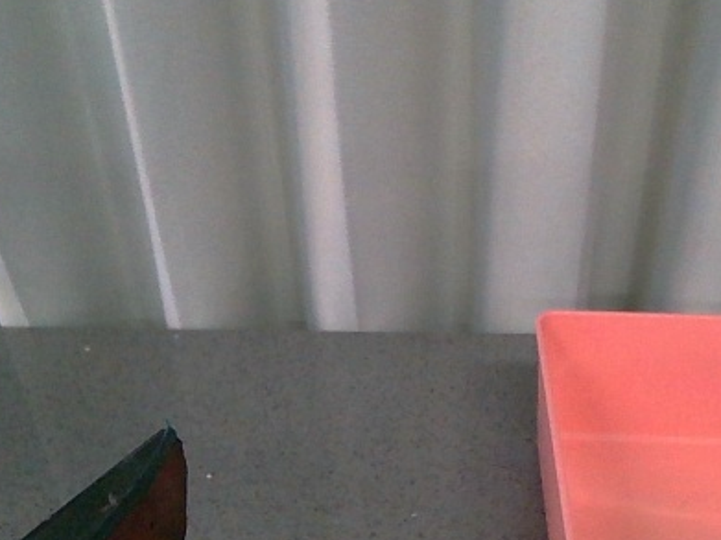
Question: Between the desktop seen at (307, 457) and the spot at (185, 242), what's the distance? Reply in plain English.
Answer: It comes to 0.233 m.

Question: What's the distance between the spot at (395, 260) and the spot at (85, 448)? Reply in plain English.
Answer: About 0.289 m.

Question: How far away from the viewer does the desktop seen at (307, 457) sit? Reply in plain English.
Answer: Its depth is about 0.530 m.

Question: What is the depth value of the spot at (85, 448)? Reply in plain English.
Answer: It's roughly 0.557 m from the lens.

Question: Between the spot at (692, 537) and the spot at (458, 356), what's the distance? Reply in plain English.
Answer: Approximately 0.246 m.

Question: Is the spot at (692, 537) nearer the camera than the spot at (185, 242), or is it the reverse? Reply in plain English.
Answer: It looks like the spot at (692, 537) is nearer.

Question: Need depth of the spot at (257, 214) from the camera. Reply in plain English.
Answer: It's about 0.676 m away.

